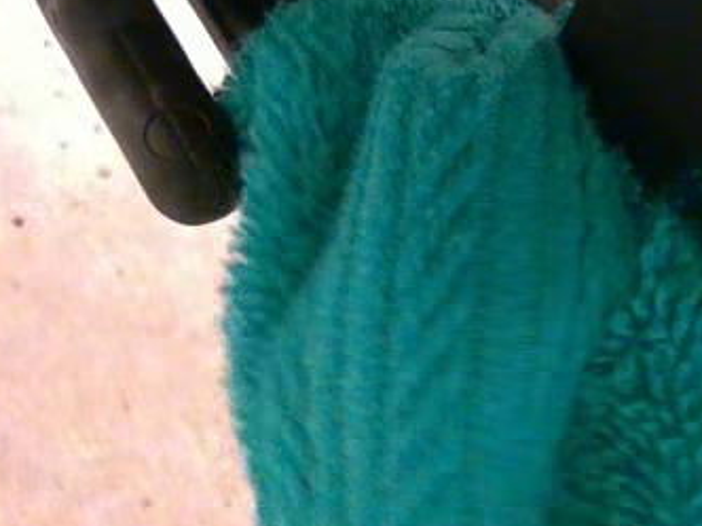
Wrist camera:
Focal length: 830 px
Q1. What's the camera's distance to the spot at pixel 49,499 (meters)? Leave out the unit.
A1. 0.520

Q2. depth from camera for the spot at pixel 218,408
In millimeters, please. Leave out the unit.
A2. 540

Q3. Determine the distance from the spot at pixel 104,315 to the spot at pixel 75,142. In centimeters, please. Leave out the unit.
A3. 14.4

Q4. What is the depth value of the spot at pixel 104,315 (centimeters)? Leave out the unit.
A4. 56.9

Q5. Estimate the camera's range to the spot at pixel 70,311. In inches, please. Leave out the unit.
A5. 22.5

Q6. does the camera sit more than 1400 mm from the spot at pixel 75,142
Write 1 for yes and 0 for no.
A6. 0

